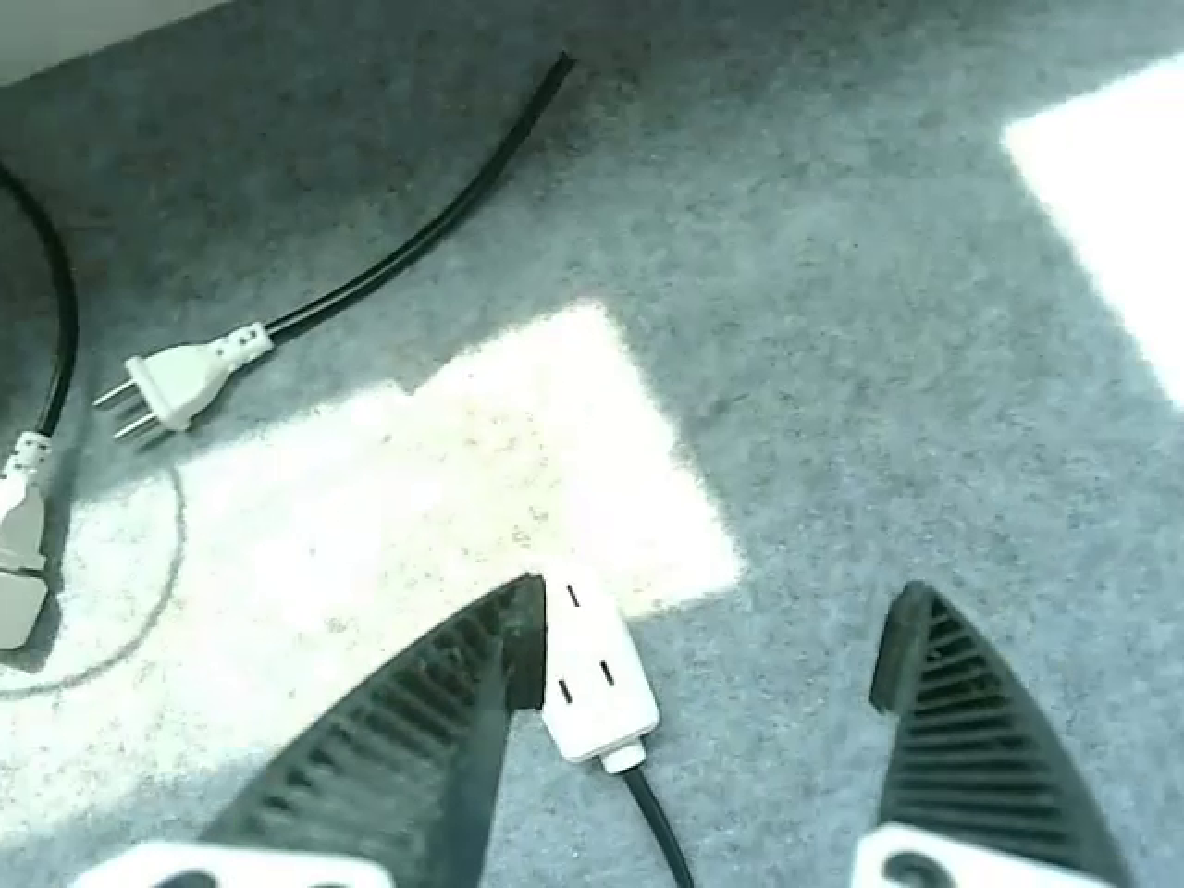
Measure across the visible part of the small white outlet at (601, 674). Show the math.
Real span ≈ 4.3 cm
Endpoints: (598, 755), (605, 594)
Span in the image = √((605 − 598)² + (755 − 594)²) = 161 px
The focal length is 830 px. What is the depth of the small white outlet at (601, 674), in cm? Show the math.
Depth = focal length × real span ÷ span in the image = 830 × 4.3 ÷ 161 = 22.2 cm
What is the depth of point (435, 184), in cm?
26.5
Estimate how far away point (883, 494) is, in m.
0.246
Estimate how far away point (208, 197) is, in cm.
26.6
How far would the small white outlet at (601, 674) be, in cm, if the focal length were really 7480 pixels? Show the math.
Depth = focal length × real span ÷ span in the image = 7480 × 4.3 ÷ 161 = 199.8 cm
